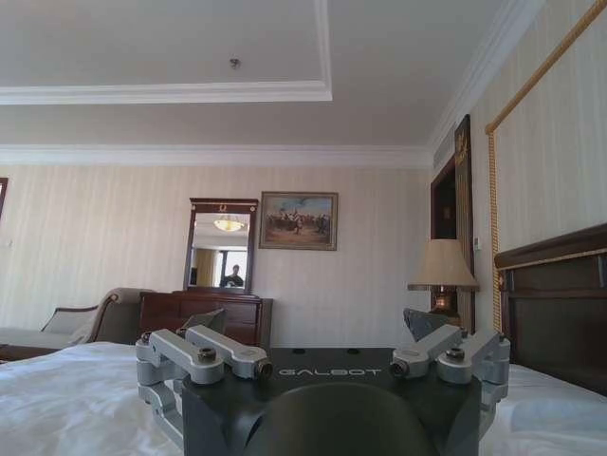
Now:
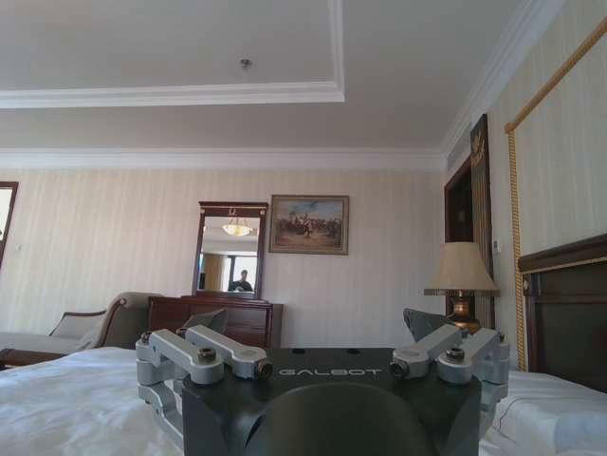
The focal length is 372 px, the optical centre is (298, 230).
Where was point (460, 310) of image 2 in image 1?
[442, 304]
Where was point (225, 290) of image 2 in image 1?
[216, 285]
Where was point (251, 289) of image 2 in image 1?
[242, 284]
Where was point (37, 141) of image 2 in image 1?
[27, 137]
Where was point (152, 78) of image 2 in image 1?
[142, 76]
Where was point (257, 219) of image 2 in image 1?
[247, 216]
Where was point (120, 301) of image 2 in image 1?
[112, 297]
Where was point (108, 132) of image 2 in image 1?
[98, 129]
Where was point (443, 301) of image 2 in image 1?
[429, 297]
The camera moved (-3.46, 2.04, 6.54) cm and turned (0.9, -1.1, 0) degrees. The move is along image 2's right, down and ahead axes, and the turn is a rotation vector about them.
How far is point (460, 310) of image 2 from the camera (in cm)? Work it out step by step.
Same point in image 1: (442, 304)
Lens distortion: small
With the camera's turn undone = (442, 304) rotated by (-0.9, 1.1, 0) degrees = (451, 311)
Parallax in x = 451 − 460 = -9 px, too small to triangulate
Estimated depth ≈ 219.4 cm
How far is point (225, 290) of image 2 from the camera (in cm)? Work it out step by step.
Same point in image 1: (216, 285)
Lens distortion: small
With the camera's turn undone = (216, 285) rotated by (-0.9, 1.1, 0) degrees = (223, 291)
Parallax in x = 223 − 225 = -2 px, too small to triangulate
Estimated depth ≈ 370.3 cm
